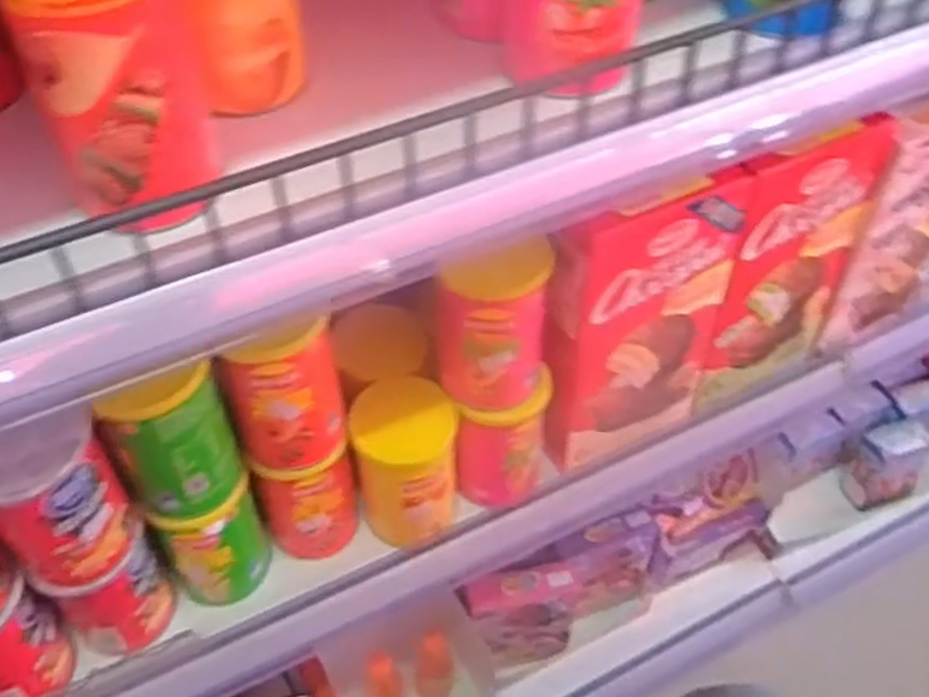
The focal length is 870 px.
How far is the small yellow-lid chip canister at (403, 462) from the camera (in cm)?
60.7
